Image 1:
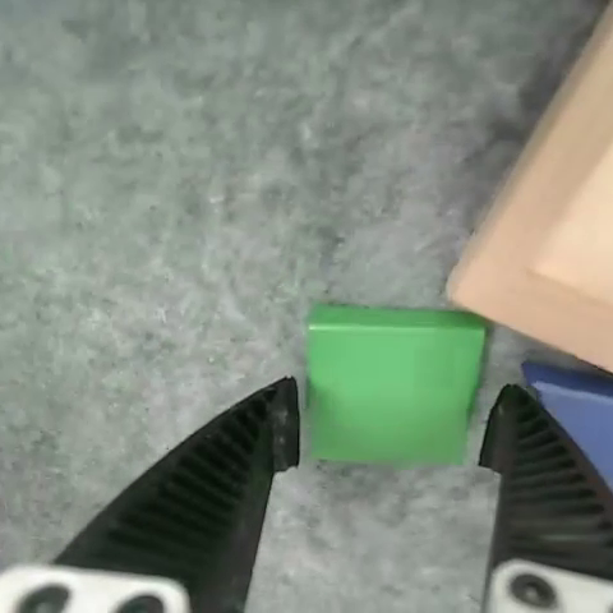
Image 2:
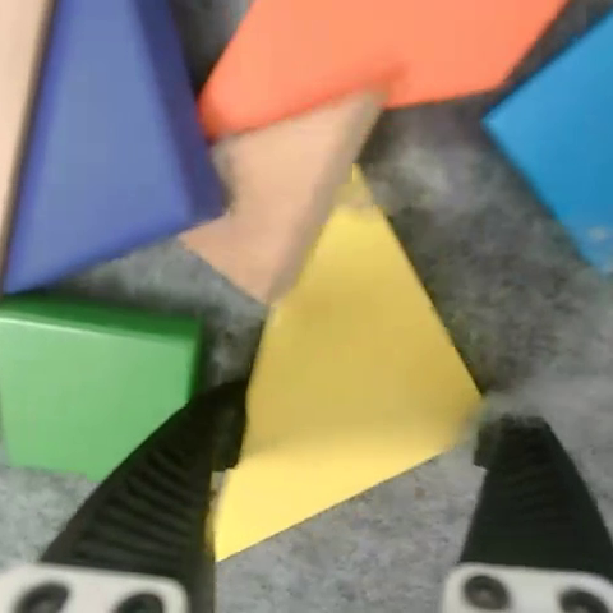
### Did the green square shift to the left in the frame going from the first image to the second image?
yes

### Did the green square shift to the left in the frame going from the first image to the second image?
yes

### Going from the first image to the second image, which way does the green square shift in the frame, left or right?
left

